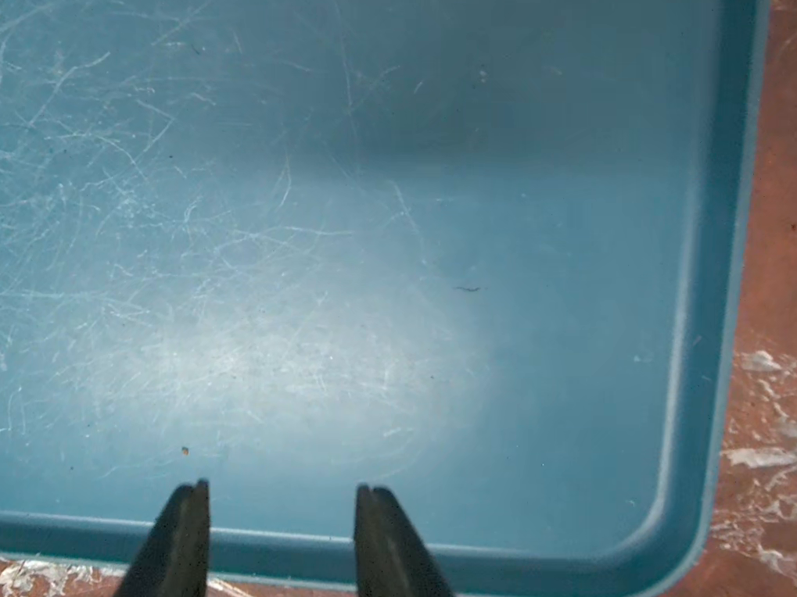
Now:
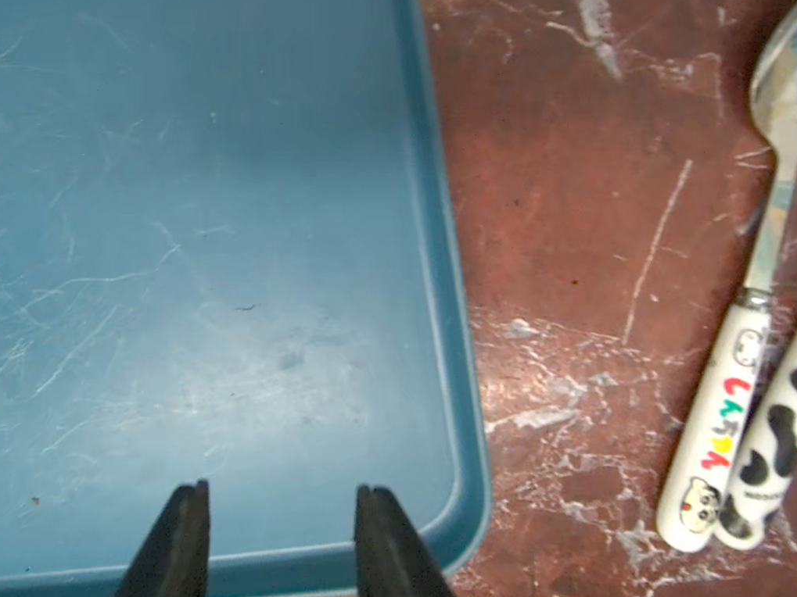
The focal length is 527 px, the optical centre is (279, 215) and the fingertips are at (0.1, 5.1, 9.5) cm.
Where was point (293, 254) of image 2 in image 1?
[534, 242]
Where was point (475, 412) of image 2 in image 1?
[710, 442]
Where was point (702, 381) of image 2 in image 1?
out of view
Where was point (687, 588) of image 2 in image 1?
out of view
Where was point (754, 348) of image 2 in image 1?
out of view
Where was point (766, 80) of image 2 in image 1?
out of view
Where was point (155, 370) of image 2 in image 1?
[351, 338]
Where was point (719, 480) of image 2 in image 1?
out of view
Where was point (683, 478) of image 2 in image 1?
out of view
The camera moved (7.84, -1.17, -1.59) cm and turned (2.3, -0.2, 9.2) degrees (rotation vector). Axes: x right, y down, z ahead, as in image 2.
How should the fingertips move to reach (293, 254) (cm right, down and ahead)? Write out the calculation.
Match in image 1: (534, 242)
Lens distortion: small
Corrected for the turn = (534, 242) rotated by (-2.3, 0.2, -9.2) degrees = (539, 222)
Shift in x = 539 - 293 = 246 px
Pixels from centre = 539 - 279 = 260 px
Depth = (focal length * move right - pixels from centre * move ahead) / shift = (527 * 7.84 - 260 * (-1.59)) / 246 = (4131.68 - (-413.4)) / 246 = 4545.08 / 246 = 18.5 cm
Right of the camera = (x - centre x) * depth / focal length = (293 - 279) * 18.5 / 527 = 0.5 cm
Down from the camera = (y - centre y) * depth / focal length = (254 - 215) * 18.5 / 527 = 1.4 cm
Offset = (right, down, depth) - fingertips = (0.5, 1.4, 18.5) - (0.1, 5.1, 9.5) = (0.4, -3.7, 9.0) cm
Would closing now pinch that exact spot? no
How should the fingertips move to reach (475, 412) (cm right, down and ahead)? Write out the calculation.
Match in image 1: (710, 442)
Lens distortion: small
Corrected for the turn = (710, 442) rotated by (-2.3, 0.2, -9.2) degrees = (753, 394)
Shift in x = 753 - 475 = 278 px
Pixels from centre = 753 - 279 = 474 px
Depth = (focal length * move right - pixels from centre * move ahead) / shift = (527 * 7.84 - 474 * (-1.59)) / 278 = (4131.68 - (-753.66)) / 278 = 4885.34 / 278 = 17.6 cm
Right of the camera ≈ 6.6 cm
Down from the camera ≈ 6.1 cm
Offset = (right, down, depth) - fingertips = (6.6, 6.1, 17.6) - (0.1, 5.1, 9.5) = (6.5, 1.0, 8.1) cm
Would closing now pinch that exact spot? no
